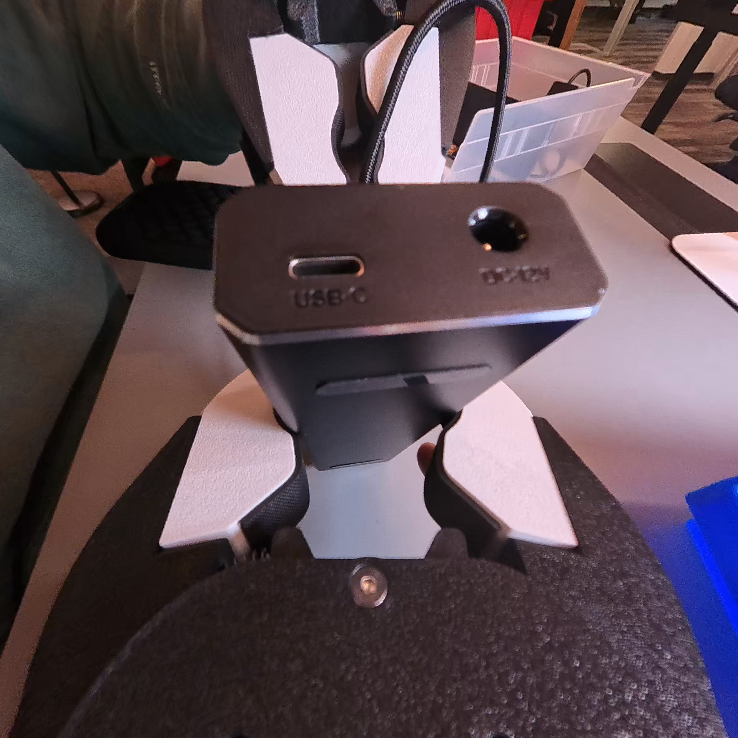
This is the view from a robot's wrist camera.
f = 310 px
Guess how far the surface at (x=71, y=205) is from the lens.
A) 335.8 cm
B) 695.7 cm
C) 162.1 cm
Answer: C) 162.1 cm
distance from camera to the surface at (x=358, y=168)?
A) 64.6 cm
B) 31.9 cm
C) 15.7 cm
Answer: C) 15.7 cm
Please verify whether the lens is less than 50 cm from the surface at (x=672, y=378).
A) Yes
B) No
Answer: A) Yes
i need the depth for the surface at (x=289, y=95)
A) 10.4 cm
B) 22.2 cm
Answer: A) 10.4 cm
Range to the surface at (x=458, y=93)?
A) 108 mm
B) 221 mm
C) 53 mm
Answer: A) 108 mm
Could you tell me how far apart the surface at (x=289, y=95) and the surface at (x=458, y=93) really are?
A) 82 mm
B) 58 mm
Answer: B) 58 mm
